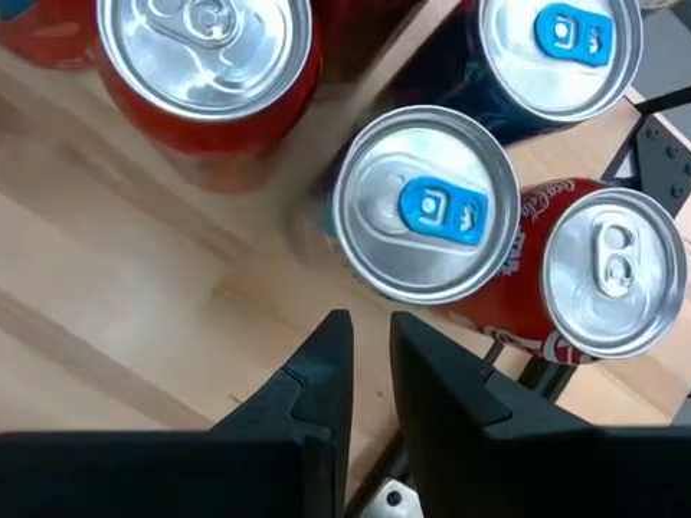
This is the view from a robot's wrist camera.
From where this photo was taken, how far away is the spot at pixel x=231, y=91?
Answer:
roughly 4.7in
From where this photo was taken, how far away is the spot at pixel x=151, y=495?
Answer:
roughly 1.4in
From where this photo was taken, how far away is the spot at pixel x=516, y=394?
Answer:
roughly 2.6in
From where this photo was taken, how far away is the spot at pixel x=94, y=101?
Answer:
roughly 10.4in
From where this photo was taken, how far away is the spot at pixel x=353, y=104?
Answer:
roughly 11.5in
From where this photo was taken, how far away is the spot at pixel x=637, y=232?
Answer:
roughly 5.9in
